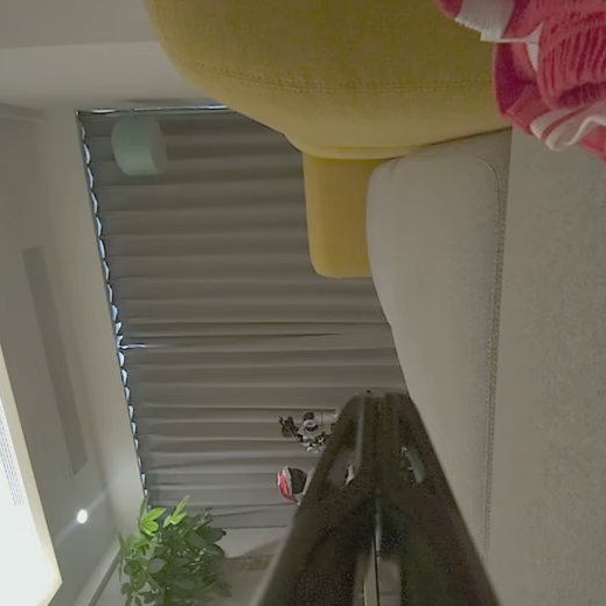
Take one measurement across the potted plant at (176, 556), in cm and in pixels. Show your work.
Physical size ≈ 69.3 cm
Edges: (125, 597), (215, 526)
Size in the image = √((215 - 125)² + (597 - 526)²) = 115 px
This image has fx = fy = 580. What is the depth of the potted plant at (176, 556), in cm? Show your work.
Distance from the camera = focal length · physical size / size in the image = 580 · 69.3 / 115 = 349.5 cm
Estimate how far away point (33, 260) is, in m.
3.472
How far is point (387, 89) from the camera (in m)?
0.513
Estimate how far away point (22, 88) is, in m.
2.492
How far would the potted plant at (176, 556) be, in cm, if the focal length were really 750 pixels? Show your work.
Distance from the camera = focal length · physical size / size in the image = 750 · 69.3 / 115 = 452.0 cm
